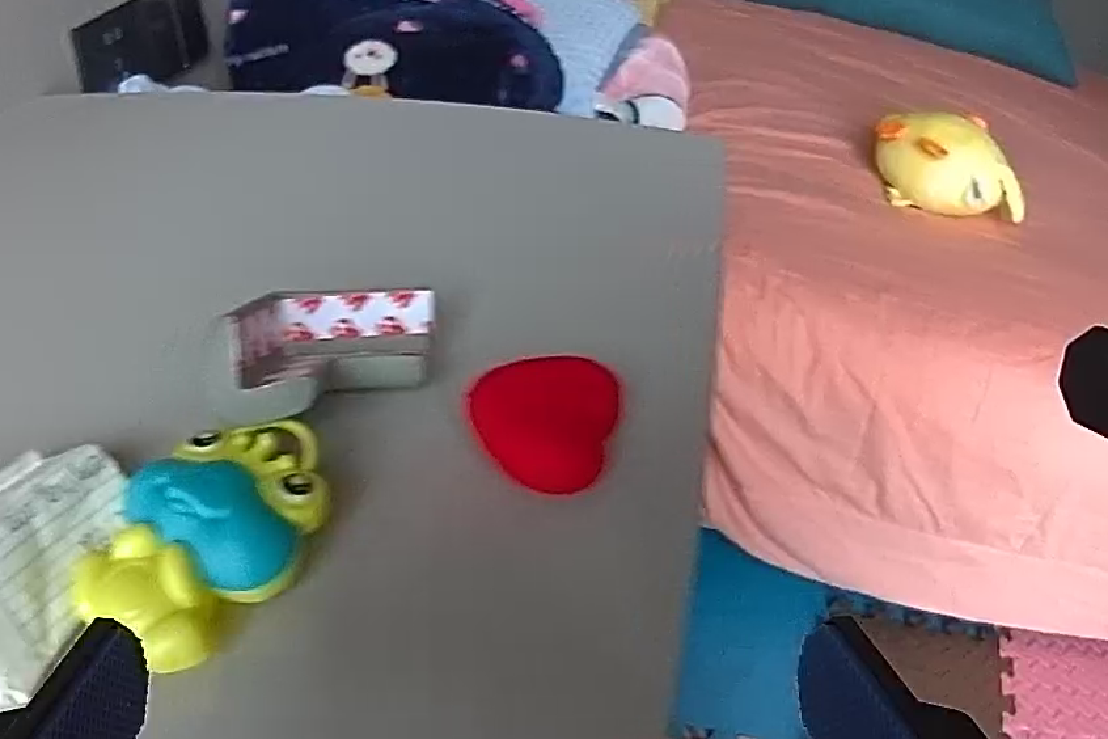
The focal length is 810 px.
(1) Reading this photo right to left, which comes first, the red heart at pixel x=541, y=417 or the frog toy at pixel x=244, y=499?
Solution: the red heart
(2) Would the frog toy survive a crop that discards the right half of the image?
Solution: yes
